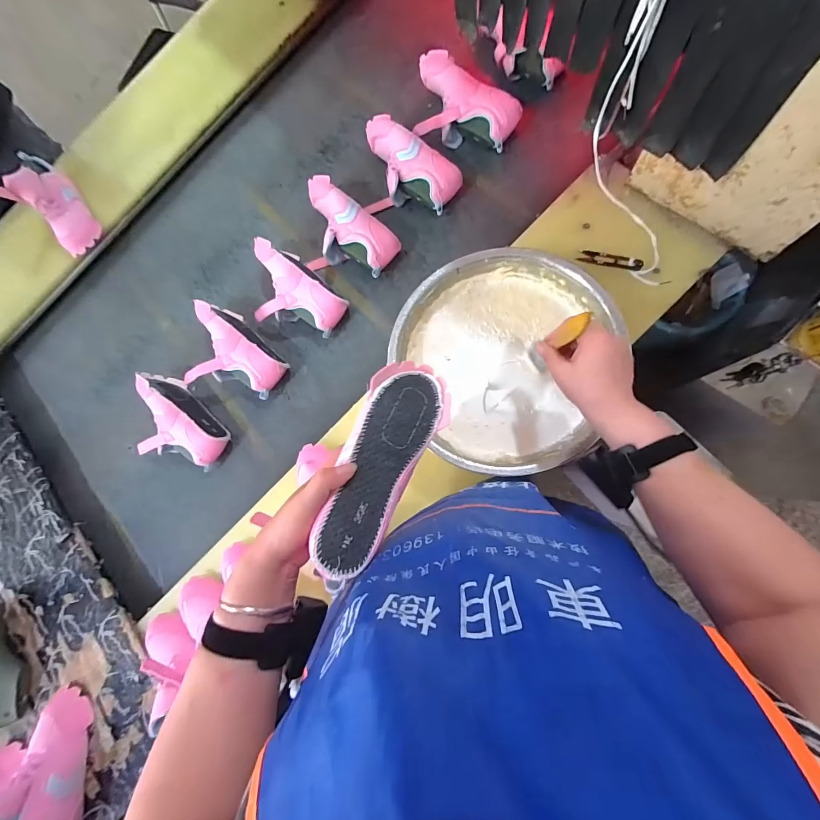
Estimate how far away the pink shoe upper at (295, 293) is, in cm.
74.6
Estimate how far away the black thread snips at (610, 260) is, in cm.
61.9
